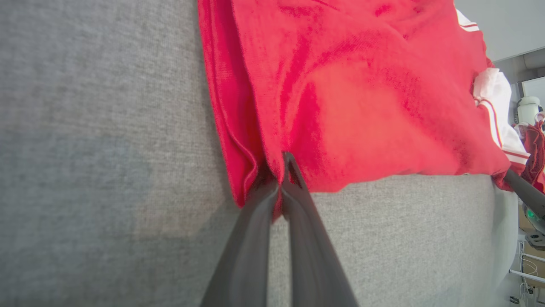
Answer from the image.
Could you estimate how far the point at (301,93) is from the camera? A rough figure will do.
Depth: 10 cm.
Of the point at (129,180) and the point at (418,108), which lies nearer to the camera?
That's the point at (129,180).
Can you tell if the point at (68,281) is more than 4 cm away from the camera? Reply YES or NO.
YES
